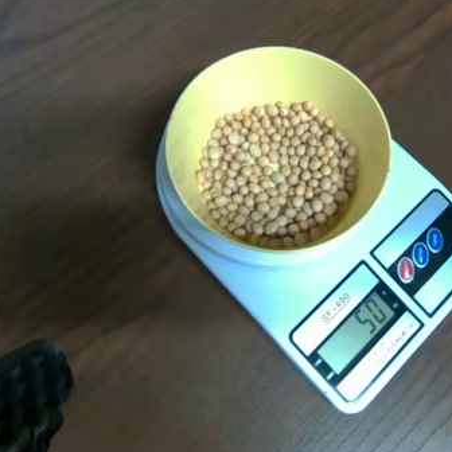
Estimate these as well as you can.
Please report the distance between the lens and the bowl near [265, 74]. 267 mm
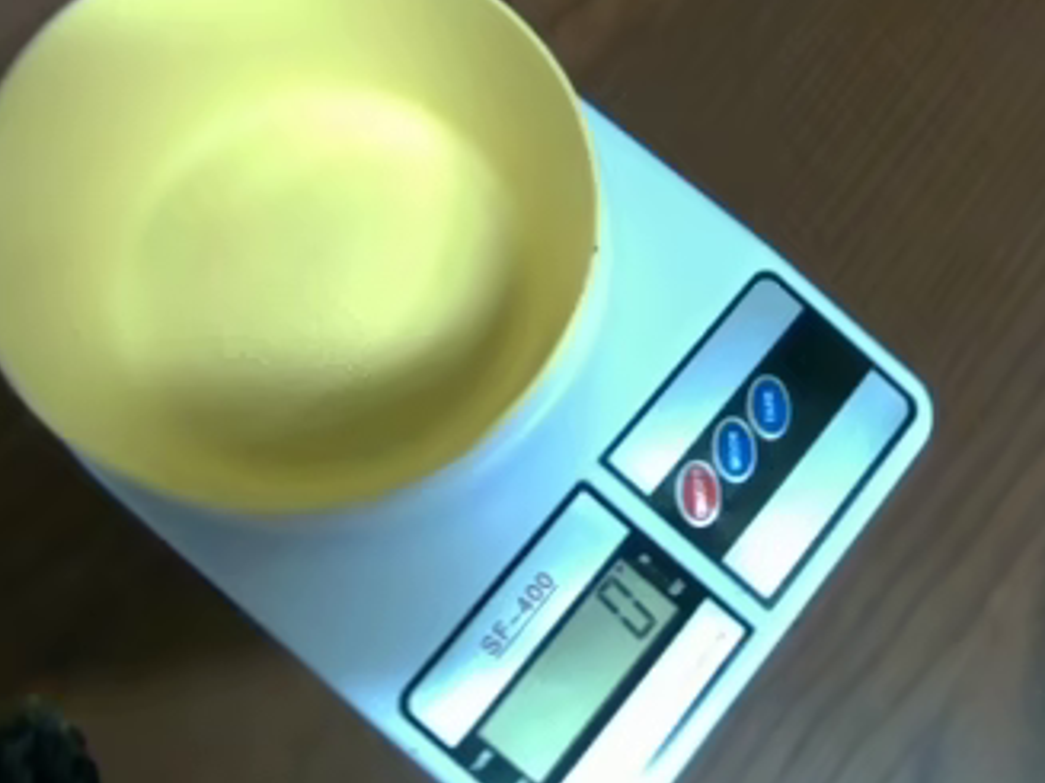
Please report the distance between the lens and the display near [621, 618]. 247 mm
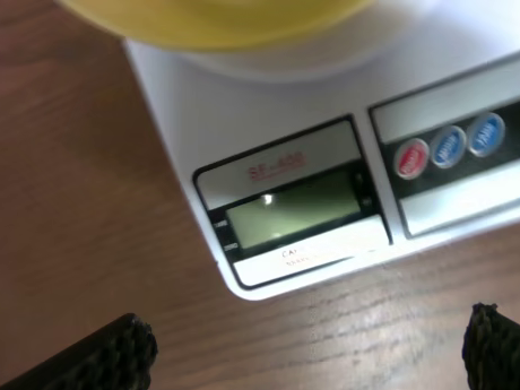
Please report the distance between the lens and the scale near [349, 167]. 143 mm
